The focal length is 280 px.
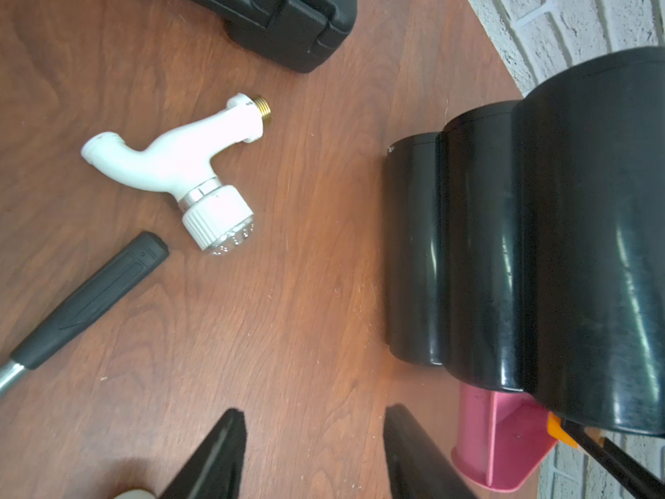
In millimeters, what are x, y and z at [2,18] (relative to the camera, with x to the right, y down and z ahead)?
(-156, -102, 126)

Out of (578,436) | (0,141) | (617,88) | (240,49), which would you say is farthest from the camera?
(578,436)

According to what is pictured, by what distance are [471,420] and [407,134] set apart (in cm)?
26.6

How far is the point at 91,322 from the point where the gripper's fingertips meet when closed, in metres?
0.128

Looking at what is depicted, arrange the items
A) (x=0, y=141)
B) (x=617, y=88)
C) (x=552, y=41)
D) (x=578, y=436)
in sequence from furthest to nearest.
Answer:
(x=552, y=41) → (x=578, y=436) → (x=617, y=88) → (x=0, y=141)

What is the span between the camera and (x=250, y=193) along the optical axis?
7.95 inches

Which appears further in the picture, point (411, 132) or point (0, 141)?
point (411, 132)

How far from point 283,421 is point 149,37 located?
260 mm

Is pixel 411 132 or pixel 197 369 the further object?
pixel 411 132

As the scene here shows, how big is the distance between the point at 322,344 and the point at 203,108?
7.48 inches

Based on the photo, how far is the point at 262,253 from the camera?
0.681 ft

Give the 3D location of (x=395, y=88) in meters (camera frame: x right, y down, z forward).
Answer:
(0.067, -0.163, 0.309)

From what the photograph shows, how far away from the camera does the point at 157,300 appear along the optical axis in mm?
163

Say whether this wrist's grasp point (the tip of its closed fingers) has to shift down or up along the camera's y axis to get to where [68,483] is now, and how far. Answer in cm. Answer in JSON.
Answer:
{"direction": "down", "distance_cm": 6.2}

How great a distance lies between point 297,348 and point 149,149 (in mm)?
164

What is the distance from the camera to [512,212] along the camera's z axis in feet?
0.669

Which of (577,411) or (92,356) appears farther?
(577,411)

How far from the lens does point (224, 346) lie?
7.41 inches

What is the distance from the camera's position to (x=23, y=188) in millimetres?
128

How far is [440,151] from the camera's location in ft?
0.801

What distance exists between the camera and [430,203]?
24.7 cm

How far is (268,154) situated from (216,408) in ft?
0.570

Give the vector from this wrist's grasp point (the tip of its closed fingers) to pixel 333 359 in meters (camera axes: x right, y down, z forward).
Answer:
(0.005, 0.040, 0.154)

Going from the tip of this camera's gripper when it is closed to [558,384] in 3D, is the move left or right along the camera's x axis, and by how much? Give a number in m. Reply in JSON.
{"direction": "right", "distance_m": 0.144}

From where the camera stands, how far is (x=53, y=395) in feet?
0.437

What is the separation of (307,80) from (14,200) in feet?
0.669

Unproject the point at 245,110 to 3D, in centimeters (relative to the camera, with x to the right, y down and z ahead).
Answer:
(-5.5, -8.2, 17.5)
